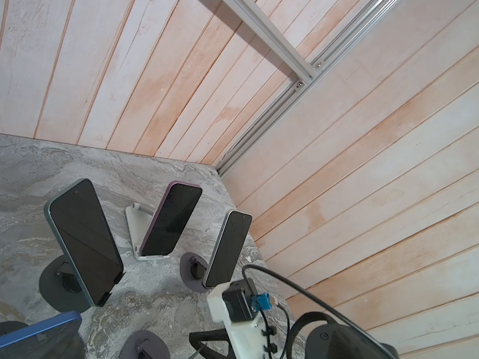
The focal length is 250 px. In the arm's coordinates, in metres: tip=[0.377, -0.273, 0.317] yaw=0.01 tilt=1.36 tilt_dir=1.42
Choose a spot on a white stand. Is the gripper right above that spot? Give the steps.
White stand: pixel (134, 225)
Spot straight below the gripper: below the picture
Error right in the picture ~ 0.046 m
Error up in the picture ~ 0.296 m
Picture right, in the arm's axes = (cos(yaw), sin(yaw)) = (cos(0.01), sin(0.01)) = (1.000, 0.010)
Picture up, in the arm's axes = (-sin(yaw), cos(yaw)) = (-0.010, 1.000)
Move = error right * picture right + error up * picture up = 0.046 * (1.000, 0.010) + 0.296 * (-0.010, 1.000) = (0.043, 0.296) m
Goal = tip + move = (0.377, -0.273) + (0.043, 0.296) = (0.420, 0.023) m
Length of the move = sqrt(0.043**2 + 0.296**2) = 0.299 m
Lined up (within 0.02 m)? 0.299 >= 0.02, so no
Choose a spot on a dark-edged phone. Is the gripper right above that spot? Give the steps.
Dark-edged phone: pixel (84, 240)
Spot straight below the gripper: below the picture
Error right in the picture ~ -0.034 m
Error up in the picture ~ 0.160 m
Picture right, in the arm's axes = (cos(yaw), sin(yaw)) = (cos(0.01), sin(0.01)) = (1.000, 0.010)
Picture up, in the arm's axes = (-sin(yaw), cos(yaw)) = (-0.010, 1.000)
Move = error right * picture right + error up * picture up = -0.034 * (1.000, 0.010) + 0.160 * (-0.010, 1.000) = (-0.036, 0.160) m
Goal = tip + move = (0.377, -0.273) + (-0.036, 0.160) = (0.341, -0.113) m
Length of the move = sqrt((-0.036)**2 + 0.160**2) = 0.164 m
Lined up (within 0.02 m)? 0.164 >= 0.02, so no
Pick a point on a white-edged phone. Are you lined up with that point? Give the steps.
White-edged phone: pixel (227, 248)
Spot straight below the gripper: below the picture
Error right in the picture ~ 0.202 m
Error up in the picture ~ 0.260 m
Picture right, in the arm's axes = (cos(yaw), sin(yaw)) = (cos(0.01), sin(0.01)) = (1.000, 0.010)
Picture up, in the arm's axes = (-sin(yaw), cos(yaw)) = (-0.010, 1.000)
Move = error right * picture right + error up * picture up = 0.202 * (1.000, 0.010) + 0.260 * (-0.010, 1.000) = (0.199, 0.262) m
Goal = tip + move = (0.377, -0.273) + (0.199, 0.262) = (0.576, -0.011) m
Length of the move = sqrt(0.199**2 + 0.262**2) = 0.329 m
Lined up (within 0.02 m)? 0.329 >= 0.02, so no
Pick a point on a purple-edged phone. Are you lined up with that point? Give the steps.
Purple-edged phone: pixel (171, 218)
Spot straight below the gripper: below the picture
Error right in the picture ~ 0.083 m
Error up in the picture ~ 0.271 m
Picture right, in the arm's axes = (cos(yaw), sin(yaw)) = (cos(0.01), sin(0.01)) = (1.000, 0.010)
Picture up, in the arm's axes = (-sin(yaw), cos(yaw)) = (-0.010, 1.000)
Move = error right * picture right + error up * picture up = 0.083 * (1.000, 0.010) + 0.271 * (-0.010, 1.000) = (0.080, 0.272) m
Goal = tip + move = (0.377, -0.273) + (0.080, 0.272) = (0.457, -0.001) m
Length of the move = sqrt(0.080**2 + 0.272**2) = 0.284 m
Lined up (within 0.02 m)? 0.284 >= 0.02, so no
